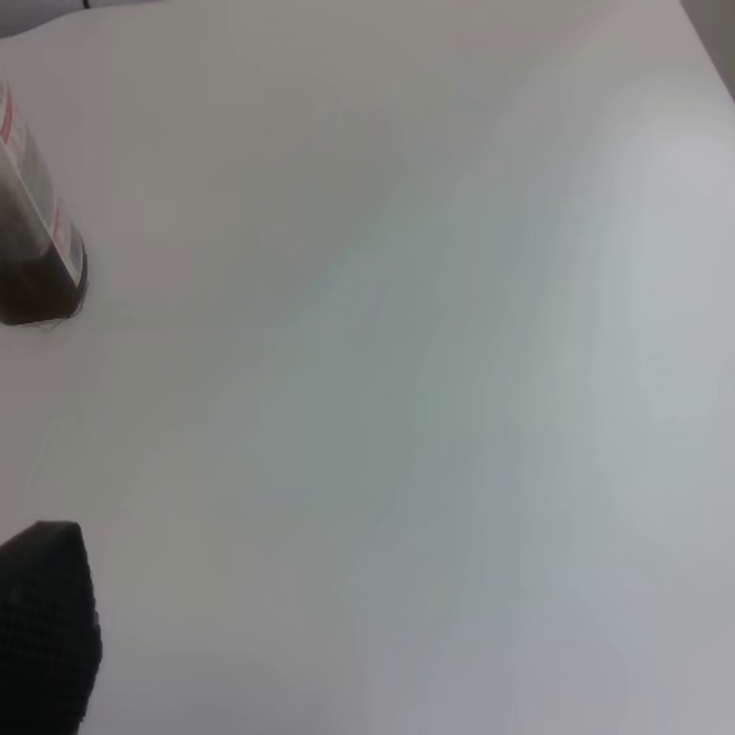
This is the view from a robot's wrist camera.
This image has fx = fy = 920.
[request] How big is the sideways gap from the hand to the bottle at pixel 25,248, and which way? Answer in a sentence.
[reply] I need to move sideways to line up with the bottle at pixel 25,248, and the move is 0.194 m left.
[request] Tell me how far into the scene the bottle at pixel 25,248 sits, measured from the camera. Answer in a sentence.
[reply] The depth of the bottle at pixel 25,248 is 0.416 m.
